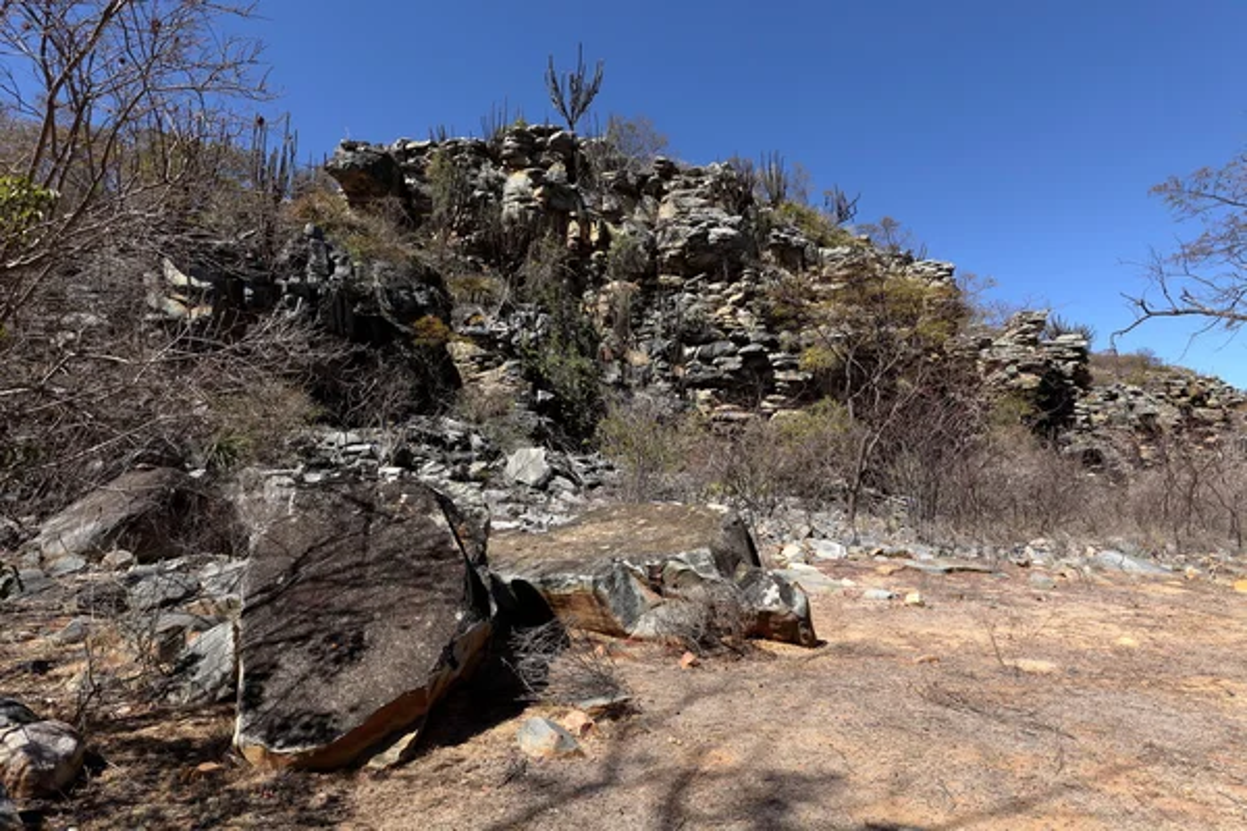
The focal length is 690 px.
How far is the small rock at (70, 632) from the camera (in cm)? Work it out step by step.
Endpoints: (58, 645), (89, 617)
True span ≈ 21.1 cm
Span in pixels = √((89 - 58)² + (645 - 617)²) = 42 px
Depth = focal length · true span / span in pixels = 690 · 21.1 / 42 = 346.6 cm
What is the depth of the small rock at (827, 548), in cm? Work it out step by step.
Endpoints: (810, 549), (846, 549)
True span ≈ 32.6 cm
Span in pixels = 846 - 810 = 36 px
Depth = focal length · true span / span in pixels = 690 · 32.6 / 36 = 624.8 cm
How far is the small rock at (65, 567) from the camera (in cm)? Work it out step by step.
Endpoints: (46, 570), (86, 560)
True span ≈ 29.1 cm
Span in pixels = √((86 - 46)² + (570 - 560)²) = 41 px
Depth = focal length · true span / span in pixels = 690 · 29.1 / 41 = 489.7 cm
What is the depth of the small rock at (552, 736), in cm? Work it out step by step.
Endpoints: (516, 741), (578, 742)
True span ≈ 22.0 cm
Span in pixels = √((578 - 516)² + (742 - 741)²) = 62 px
Depth = focal length · true span / span in pixels = 690 · 22.0 / 62 = 244.8 cm
